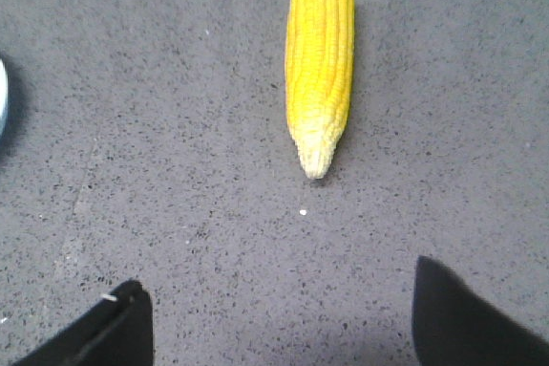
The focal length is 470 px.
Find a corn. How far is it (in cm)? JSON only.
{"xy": [319, 61], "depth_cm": 31.9}
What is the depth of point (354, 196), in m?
0.32
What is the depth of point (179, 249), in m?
0.29
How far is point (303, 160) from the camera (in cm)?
30.1
